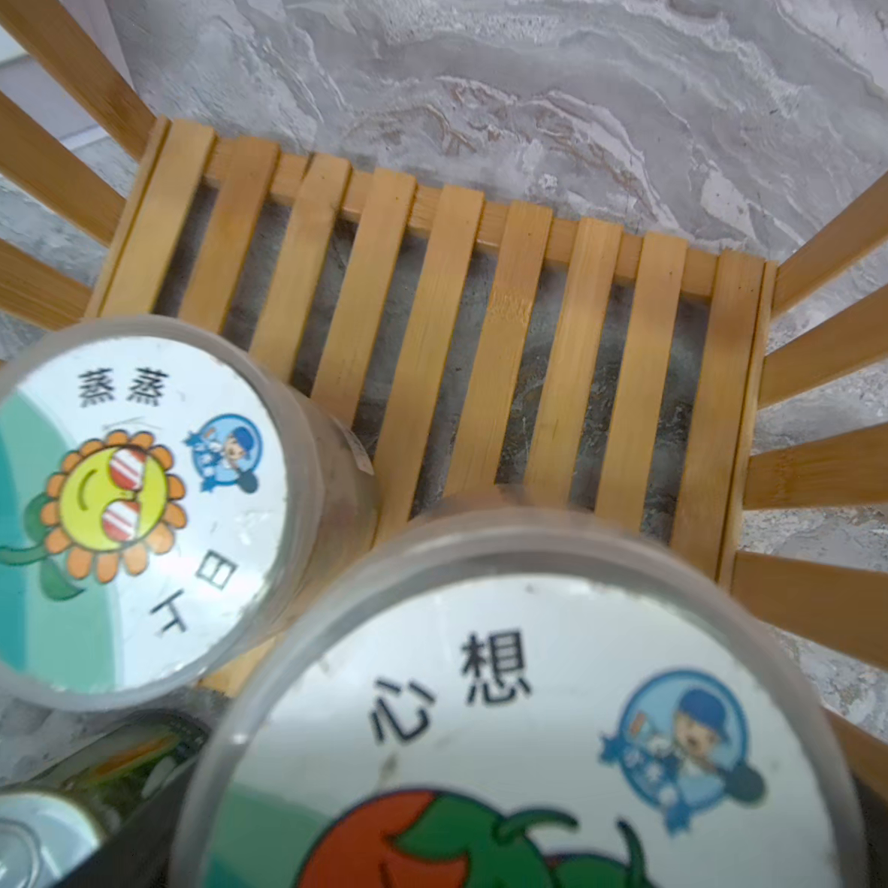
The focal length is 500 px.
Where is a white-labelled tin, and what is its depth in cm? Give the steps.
Pixel: (524, 705)
Edges: (242, 695), (814, 695)
Size in pixels = 814 - 242 = 572 px
True size ≈ 7.1 cm
Distance = focal length * true size / size in pixels = 500 * 7.1 / 572 = 6.2 cm
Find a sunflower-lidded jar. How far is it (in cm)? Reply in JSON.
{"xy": [152, 498], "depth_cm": 11.4}
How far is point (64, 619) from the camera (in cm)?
11.0
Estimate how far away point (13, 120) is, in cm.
16.0
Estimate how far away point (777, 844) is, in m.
0.060
